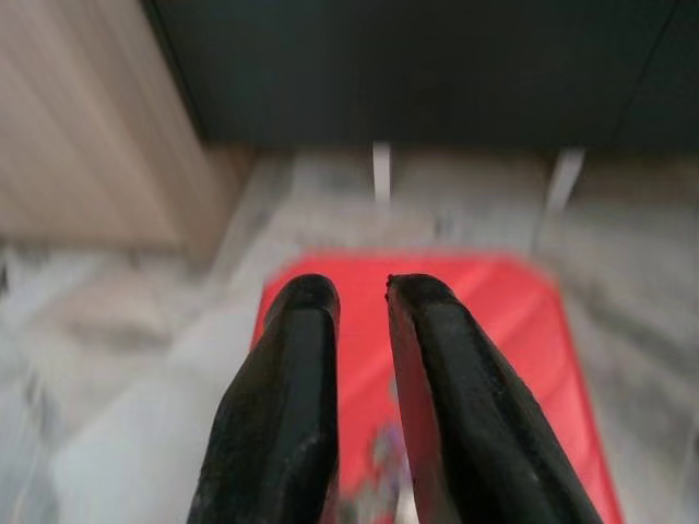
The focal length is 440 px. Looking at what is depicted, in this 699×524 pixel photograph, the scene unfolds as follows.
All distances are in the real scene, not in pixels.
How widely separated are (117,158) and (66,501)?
573 mm

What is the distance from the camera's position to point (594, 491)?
28.0cm

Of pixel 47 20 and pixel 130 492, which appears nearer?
pixel 47 20

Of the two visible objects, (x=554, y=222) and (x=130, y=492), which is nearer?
(x=130, y=492)

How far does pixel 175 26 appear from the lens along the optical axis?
715 millimetres

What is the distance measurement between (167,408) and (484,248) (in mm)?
709

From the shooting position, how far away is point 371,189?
43.41 inches

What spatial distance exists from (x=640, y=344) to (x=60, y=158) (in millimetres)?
1097

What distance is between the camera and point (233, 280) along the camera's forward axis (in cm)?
96.1

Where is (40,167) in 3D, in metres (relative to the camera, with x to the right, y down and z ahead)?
(-0.552, -0.165, 0.789)

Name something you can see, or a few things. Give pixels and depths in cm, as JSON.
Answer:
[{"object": "keys", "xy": [383, 457], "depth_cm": 29.4}]

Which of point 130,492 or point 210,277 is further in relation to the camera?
point 210,277

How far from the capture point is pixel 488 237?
97.8 cm

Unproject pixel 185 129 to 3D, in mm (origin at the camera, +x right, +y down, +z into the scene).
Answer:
(-315, -251, 849)

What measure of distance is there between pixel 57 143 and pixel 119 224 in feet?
0.642

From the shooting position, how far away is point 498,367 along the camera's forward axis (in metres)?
0.064

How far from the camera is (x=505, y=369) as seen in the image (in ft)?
0.210

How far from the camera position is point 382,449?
0.298 meters
